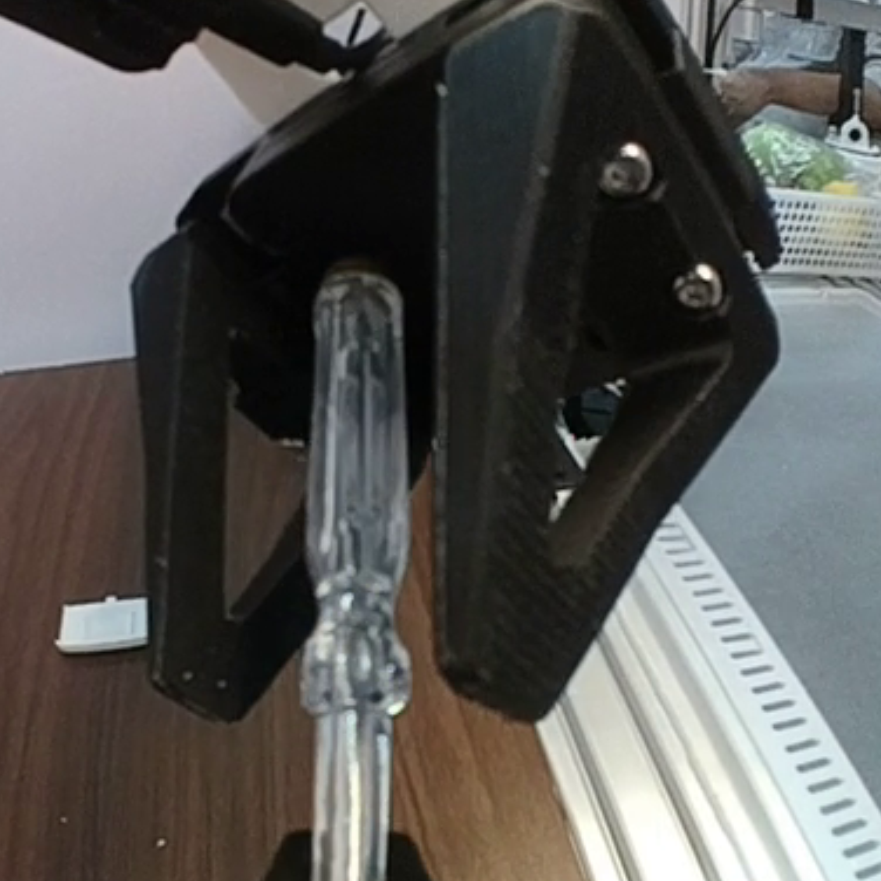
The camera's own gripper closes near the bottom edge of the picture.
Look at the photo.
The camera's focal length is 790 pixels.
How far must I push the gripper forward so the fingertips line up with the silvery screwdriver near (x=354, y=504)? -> ~21 mm.
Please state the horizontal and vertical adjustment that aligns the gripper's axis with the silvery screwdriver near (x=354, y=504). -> Right 1 mm; up 42 mm.
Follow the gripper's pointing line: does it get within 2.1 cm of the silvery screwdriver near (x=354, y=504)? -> No.
